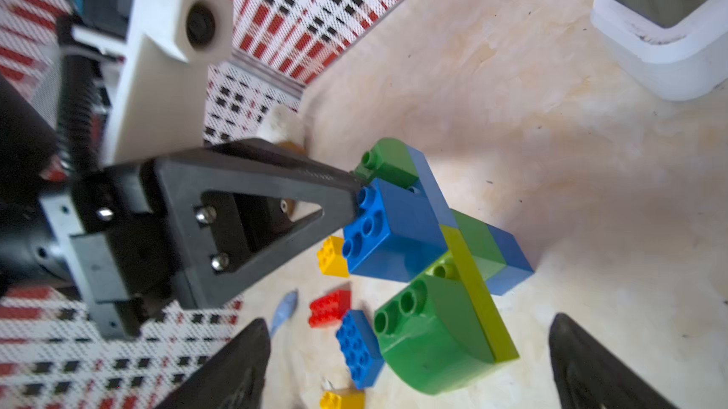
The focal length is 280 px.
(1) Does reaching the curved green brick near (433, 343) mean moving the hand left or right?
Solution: right
